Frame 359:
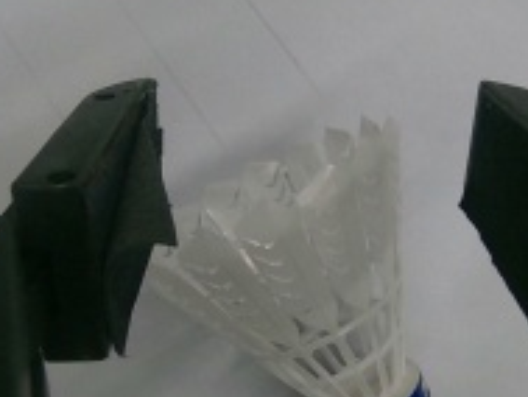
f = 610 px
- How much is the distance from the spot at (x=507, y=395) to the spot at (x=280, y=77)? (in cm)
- approx 10.6 centimetres
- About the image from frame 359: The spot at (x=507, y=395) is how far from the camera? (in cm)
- It's roughly 16.2 centimetres from the lens.
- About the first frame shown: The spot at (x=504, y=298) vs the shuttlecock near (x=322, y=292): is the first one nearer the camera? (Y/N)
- N
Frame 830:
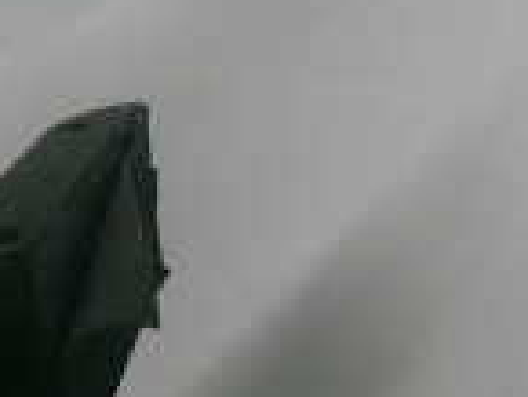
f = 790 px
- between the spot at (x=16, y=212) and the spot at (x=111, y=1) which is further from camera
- I think the spot at (x=111, y=1).
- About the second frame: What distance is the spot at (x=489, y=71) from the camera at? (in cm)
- Around 16.1 centimetres.
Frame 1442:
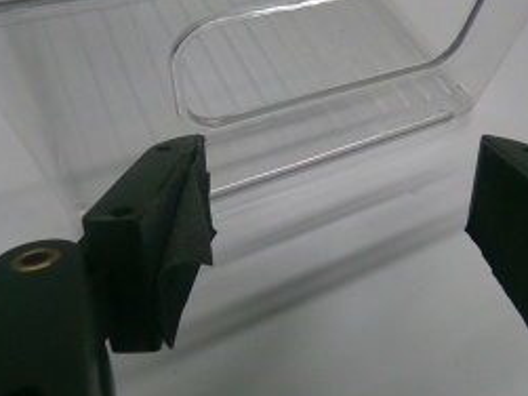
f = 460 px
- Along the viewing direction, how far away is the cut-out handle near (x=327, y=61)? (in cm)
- Depth: 19.1 centimetres.
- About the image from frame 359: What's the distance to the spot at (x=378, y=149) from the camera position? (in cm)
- That's 10.8 centimetres.
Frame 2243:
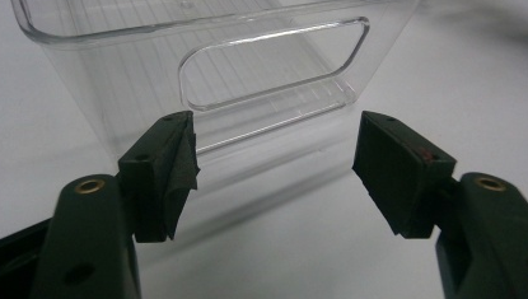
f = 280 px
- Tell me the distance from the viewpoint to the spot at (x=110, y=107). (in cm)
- 9.6 centimetres, roughly.
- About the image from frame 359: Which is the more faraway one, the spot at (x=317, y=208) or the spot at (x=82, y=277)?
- The spot at (x=317, y=208) is the farther one.
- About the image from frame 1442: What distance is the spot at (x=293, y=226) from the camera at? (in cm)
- It's about 15.2 centimetres away.
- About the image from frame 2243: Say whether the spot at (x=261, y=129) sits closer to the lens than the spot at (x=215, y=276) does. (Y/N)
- N
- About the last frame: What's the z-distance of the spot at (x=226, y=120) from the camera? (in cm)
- About 16.5 centimetres from the camera.
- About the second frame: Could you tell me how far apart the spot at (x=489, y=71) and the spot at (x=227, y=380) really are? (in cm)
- Roughly 8.2 centimetres in a straight line.
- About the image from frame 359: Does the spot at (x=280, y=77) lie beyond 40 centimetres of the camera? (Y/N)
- N
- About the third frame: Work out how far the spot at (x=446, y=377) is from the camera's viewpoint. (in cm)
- 12.8 centimetres, roughly.
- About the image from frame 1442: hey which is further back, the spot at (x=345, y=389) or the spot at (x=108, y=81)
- That would be the spot at (x=345, y=389).
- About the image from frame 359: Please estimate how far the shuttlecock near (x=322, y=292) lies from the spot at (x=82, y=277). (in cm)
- approx 5.0 centimetres
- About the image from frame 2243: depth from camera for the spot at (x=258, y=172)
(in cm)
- Estimated at 15.3 centimetres.
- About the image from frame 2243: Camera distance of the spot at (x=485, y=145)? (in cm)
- Roughly 19.1 centimetres.
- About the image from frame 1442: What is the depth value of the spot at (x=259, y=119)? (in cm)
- Looks like 17.2 centimetres.
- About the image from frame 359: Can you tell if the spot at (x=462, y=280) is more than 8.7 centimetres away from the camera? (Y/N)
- Y
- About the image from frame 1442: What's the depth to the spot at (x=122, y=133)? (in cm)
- Estimated at 11.4 centimetres.
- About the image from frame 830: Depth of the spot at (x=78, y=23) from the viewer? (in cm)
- It's 15.8 centimetres away.
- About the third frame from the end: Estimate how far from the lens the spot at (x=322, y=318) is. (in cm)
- The camera is 14.3 centimetres from the spot at (x=322, y=318).
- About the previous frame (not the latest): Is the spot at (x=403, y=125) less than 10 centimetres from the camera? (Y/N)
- N
